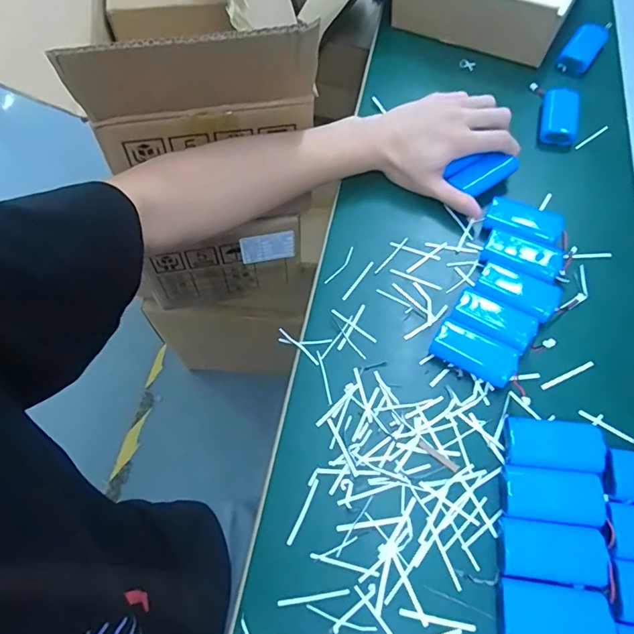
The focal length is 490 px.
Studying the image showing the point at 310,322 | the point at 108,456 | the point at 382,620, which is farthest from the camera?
the point at 108,456

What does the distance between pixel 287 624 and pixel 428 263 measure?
0.32 meters

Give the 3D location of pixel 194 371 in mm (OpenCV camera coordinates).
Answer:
(-292, 130, 1154)

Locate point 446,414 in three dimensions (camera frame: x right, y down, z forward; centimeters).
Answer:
(10.6, 8.0, 39.6)

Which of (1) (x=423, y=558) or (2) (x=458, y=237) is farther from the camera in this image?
(2) (x=458, y=237)

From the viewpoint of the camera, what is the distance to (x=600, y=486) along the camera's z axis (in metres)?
0.35

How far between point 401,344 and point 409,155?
188 mm

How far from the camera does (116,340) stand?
1039mm

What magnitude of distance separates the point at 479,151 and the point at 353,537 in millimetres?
370

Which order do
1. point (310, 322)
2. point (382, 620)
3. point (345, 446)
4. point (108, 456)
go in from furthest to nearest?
1. point (108, 456)
2. point (310, 322)
3. point (345, 446)
4. point (382, 620)

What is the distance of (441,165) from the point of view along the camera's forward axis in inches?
18.70

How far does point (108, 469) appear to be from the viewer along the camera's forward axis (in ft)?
3.48

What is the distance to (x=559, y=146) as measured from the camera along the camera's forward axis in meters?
0.52

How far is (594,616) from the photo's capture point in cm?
31.7

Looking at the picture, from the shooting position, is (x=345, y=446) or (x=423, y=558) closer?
(x=423, y=558)

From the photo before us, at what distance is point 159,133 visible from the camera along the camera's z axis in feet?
1.54

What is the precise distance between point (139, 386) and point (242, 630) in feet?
2.87

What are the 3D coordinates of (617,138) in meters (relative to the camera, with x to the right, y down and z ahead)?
(0.320, -0.190, 0.518)

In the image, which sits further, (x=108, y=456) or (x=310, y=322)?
(x=108, y=456)

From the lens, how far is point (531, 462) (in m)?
0.37

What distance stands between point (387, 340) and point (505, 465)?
13.7 centimetres

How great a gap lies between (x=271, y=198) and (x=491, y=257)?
215 millimetres

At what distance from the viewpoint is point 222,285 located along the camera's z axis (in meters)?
0.68
